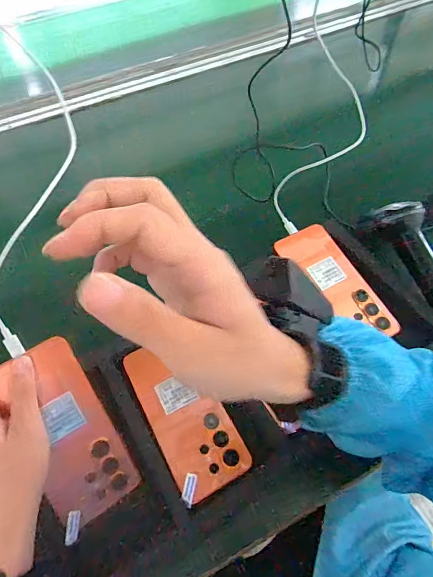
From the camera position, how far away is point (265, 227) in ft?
1.784

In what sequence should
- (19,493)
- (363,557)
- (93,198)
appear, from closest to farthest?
(93,198)
(19,493)
(363,557)

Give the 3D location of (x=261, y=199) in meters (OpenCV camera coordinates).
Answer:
(0.064, -0.128, 0.548)

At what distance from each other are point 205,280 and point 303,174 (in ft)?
1.732

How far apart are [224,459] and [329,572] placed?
0.237m

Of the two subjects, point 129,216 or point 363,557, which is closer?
point 129,216

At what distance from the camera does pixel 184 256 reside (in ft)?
0.579

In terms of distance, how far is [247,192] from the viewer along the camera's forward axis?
561 mm

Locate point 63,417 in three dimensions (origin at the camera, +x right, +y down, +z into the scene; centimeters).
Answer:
(-13.9, 11.6, 35.3)

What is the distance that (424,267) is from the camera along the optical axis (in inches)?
19.48

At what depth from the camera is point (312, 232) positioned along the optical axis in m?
0.517

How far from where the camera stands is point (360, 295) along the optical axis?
496mm

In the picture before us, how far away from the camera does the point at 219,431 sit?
41.1 centimetres

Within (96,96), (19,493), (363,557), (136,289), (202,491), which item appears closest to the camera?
(136,289)

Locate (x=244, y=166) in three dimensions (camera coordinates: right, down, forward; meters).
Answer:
(0.041, -0.182, 0.567)

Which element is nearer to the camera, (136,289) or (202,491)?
(136,289)

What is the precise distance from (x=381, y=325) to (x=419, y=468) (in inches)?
7.29

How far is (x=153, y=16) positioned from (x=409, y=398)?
113.1 cm

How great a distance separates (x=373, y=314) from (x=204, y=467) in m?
0.264

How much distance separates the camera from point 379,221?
0.523 metres

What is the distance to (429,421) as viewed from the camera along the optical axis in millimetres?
308

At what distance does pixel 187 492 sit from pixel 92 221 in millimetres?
313

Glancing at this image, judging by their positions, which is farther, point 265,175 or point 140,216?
point 265,175
